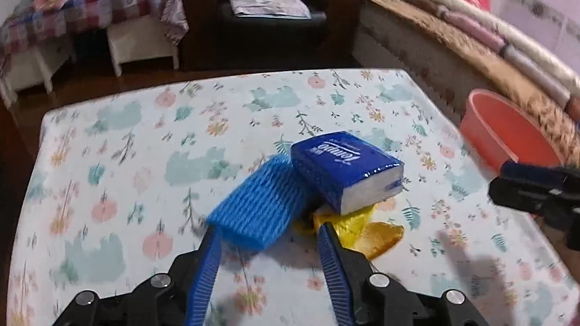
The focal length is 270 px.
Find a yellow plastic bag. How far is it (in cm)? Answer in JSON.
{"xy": [345, 223], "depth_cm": 16.0}
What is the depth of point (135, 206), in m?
0.19
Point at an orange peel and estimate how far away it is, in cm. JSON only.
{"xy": [384, 238], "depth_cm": 16.2}
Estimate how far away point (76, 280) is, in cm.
13.7
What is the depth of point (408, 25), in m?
0.86
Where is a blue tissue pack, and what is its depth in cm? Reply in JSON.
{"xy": [345, 167], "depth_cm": 16.2}
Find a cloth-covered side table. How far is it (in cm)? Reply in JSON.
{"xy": [96, 3], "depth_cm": 91.6}
